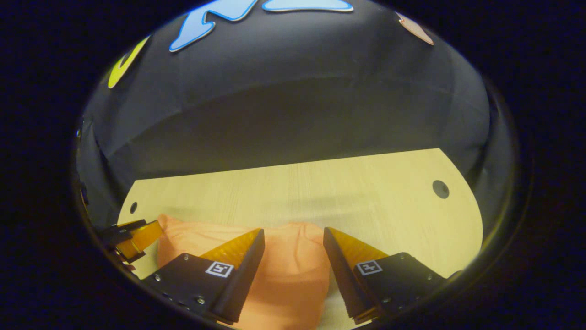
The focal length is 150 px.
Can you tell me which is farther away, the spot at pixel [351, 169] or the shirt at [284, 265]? spot at pixel [351, 169]
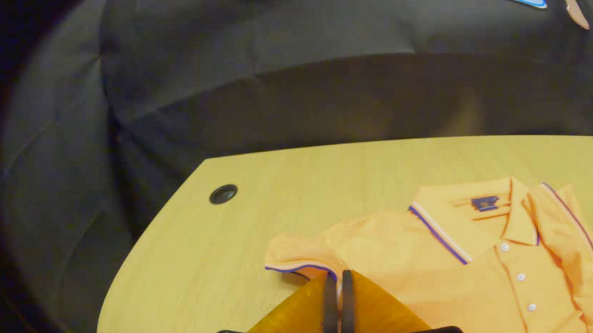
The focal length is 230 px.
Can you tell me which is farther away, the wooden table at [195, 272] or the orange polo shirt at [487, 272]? wooden table
